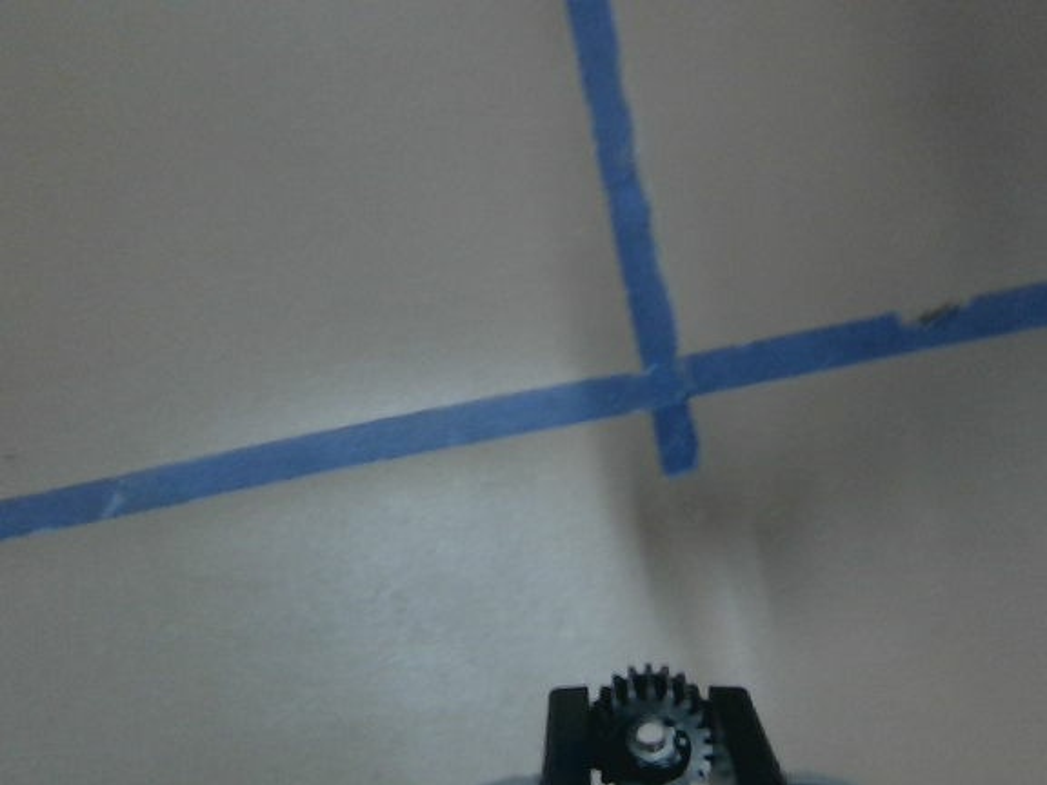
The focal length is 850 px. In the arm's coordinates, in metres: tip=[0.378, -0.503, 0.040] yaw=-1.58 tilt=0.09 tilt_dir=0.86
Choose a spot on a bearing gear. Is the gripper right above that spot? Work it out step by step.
Bearing gear: at (648, 718)
Going straight down, the gripper lands at: (647, 740)
Offset right in the image: about 0.000 m
Offset up in the image: about 0.011 m
Image right, in the arm's axes = (cos(yaw), sin(yaw)) = (cos(-1.58), sin(-1.58)) = (-0.009, -1.000)
Image up, in the arm's axes = (-sin(yaw), cos(yaw)) = (1.000, -0.009)
Move = offset right * image right + offset up * image up = 0.000 * (-0.009, -1.000) + 0.011 * (1.000, -0.009) = (0.011, 0.000) m
Target = tip + move = (0.378, -0.503) + (0.011, 0.000) = (0.389, -0.503) m
Length of the move = sqrt(0.011^2 + 0.000^2) = 0.011 m
Lined up (within 0.02 m)? 0.011 < 0.02, so yes
